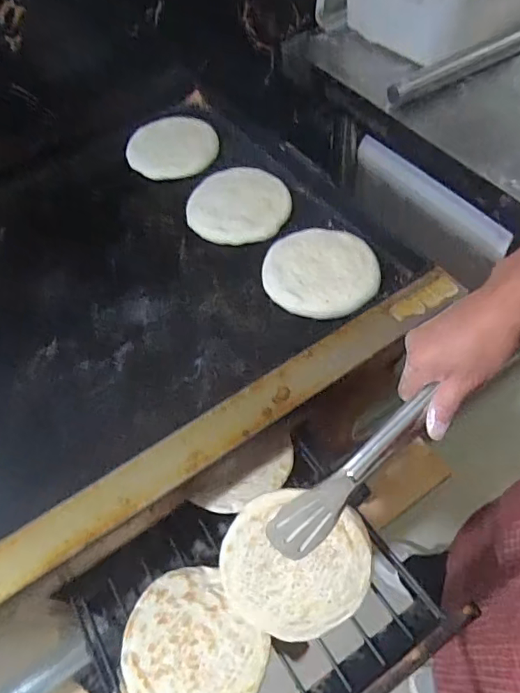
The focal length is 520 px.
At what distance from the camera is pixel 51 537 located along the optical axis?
16.16 inches

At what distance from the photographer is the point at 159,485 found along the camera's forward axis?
43.0 centimetres

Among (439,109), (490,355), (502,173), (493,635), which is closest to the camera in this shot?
(490,355)

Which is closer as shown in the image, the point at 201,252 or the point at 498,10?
the point at 201,252

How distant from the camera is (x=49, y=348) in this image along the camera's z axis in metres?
0.559

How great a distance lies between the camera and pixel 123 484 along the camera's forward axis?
1.412 feet

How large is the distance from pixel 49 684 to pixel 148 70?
2.726ft

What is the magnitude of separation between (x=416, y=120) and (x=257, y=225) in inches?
12.58

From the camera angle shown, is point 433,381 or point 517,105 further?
point 517,105

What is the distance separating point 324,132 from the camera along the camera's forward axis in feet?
3.379

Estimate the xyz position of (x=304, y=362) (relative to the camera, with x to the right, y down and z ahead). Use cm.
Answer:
(4.2, 1.5, 48.6)

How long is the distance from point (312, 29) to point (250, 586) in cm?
89.1

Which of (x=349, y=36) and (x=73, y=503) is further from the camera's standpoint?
(x=349, y=36)

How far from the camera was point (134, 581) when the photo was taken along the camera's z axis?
0.589 meters

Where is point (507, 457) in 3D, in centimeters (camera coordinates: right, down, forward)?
(63.9, 28.7, 135.1)

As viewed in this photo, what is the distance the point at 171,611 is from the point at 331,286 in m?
0.346

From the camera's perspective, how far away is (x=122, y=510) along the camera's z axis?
420 mm

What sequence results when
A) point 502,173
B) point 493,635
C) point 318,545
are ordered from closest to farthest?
point 318,545, point 493,635, point 502,173

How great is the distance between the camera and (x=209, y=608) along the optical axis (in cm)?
46.1

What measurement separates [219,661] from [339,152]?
948 mm

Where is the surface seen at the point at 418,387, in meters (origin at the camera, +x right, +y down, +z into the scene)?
(0.132, 0.035, 0.436)

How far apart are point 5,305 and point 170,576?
14.35 inches

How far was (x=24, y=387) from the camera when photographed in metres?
0.530
